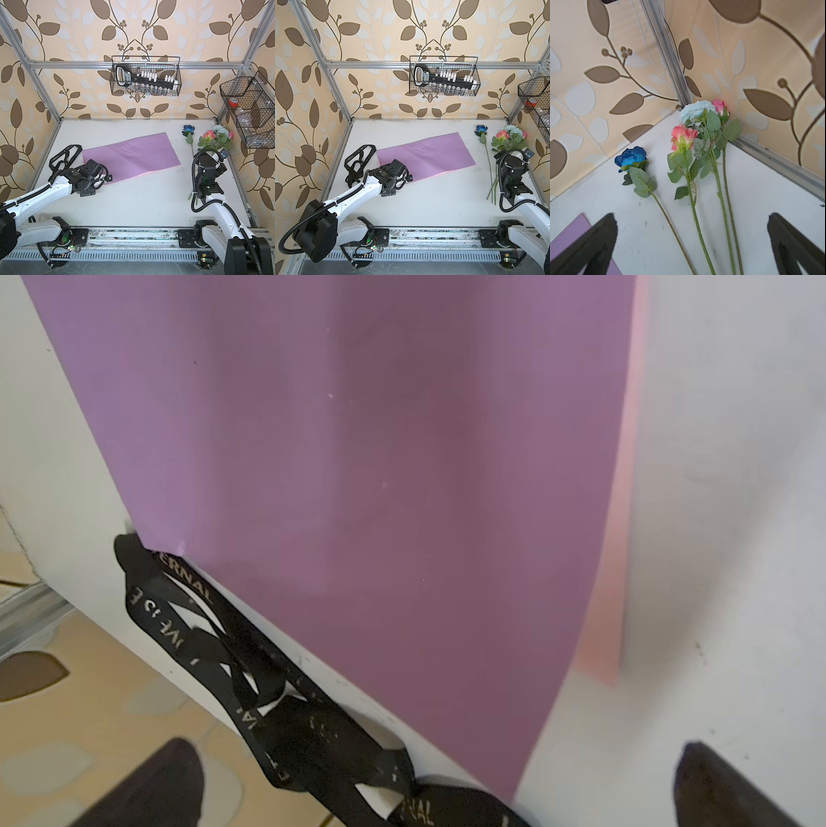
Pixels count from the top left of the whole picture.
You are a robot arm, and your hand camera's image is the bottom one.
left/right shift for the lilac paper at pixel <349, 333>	left by 26 mm
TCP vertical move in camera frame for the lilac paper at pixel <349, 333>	up
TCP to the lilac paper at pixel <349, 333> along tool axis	95 mm
